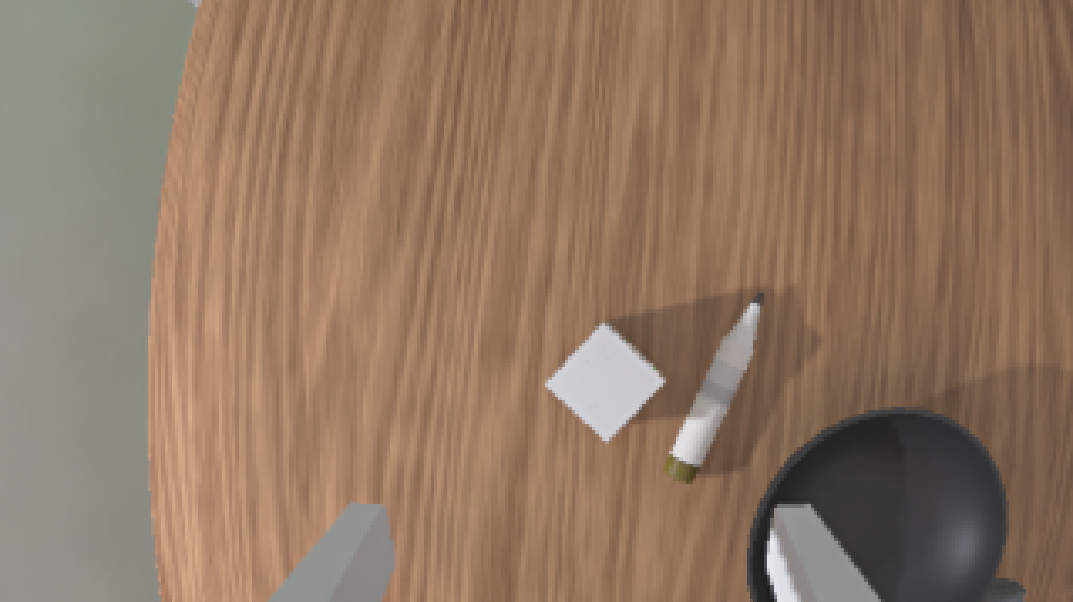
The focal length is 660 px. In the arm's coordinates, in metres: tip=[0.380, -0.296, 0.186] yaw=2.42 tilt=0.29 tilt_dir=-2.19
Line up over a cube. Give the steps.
Cube: at (607, 381)
Going straight down, the gripper lands at: (608, 398)
Error right in the picture ~ -0.001 m
Error up in the picture ~ 0.007 m
Picture right, in the arm's axes = (cos(yaw), sin(yaw)) = (cos(2.42), sin(2.42)) = (-0.751, 0.661)
Picture up, in the arm's axes = (-sin(yaw), cos(yaw)) = (-0.661, -0.751)
Move = error right * picture right + error up * picture up = -0.001 * (-0.751, 0.661) + 0.007 * (-0.661, -0.751) = (-0.004, -0.006) m
New position = tip + move = (0.380, -0.296) + (-0.004, -0.006) = (0.376, -0.302) m
Length of the move = sqrt((-0.004)**2 + (-0.006)**2) = 0.007 m
Lined up to begin with (within 0.02 m)? 0.007 < 0.02, so yes
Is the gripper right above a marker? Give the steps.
Marker: at (714, 398)
Going straight down, the gripper lands at: (608, 398)
Error right in the picture ~ 0.052 m
Error up in the picture ~ -0.003 m
Picture right, in the arm's axes = (cos(yaw), sin(yaw)) = (cos(2.42), sin(2.42)) = (-0.751, 0.661)
Picture up, in the arm's axes = (-sin(yaw), cos(yaw)) = (-0.661, -0.751)
Move = error right * picture right + error up * picture up = 0.052 * (-0.751, 0.661) + (-0.003) * (-0.661, -0.751) = (-0.037, 0.037) m
New position = tip + move = (0.380, -0.296) + (-0.037, 0.037) = (0.343, -0.259) m
Length of the move = sqrt((-0.037)**2 + 0.037**2) = 0.052 m
Lined up (within 0.02 m)? 0.052 >= 0.02, so no
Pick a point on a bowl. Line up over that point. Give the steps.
Bowl: at (896, 516)
Going straight down, the gripper lands at: (608, 398)
Error right in the picture ~ 0.162 m
Error up in the picture ~ -0.076 m
Picture right, in the arm's axes = (cos(yaw), sin(yaw)) = (cos(2.42), sin(2.42)) = (-0.751, 0.661)
Picture up, in the arm's axes = (-sin(yaw), cos(yaw)) = (-0.661, -0.751)
Move = error right * picture right + error up * picture up = 0.162 * (-0.751, 0.661) + (-0.076) * (-0.661, -0.751) = (-0.071, 0.164) m
New position = tip + move = (0.380, -0.296) + (-0.071, 0.164) = (0.309, -0.132) m
Length of the move = sqrt((-0.071)**2 + 0.164**2) = 0.179 m
Lined up to begin with (within 0.02 m)? 0.179 >= 0.02, so no
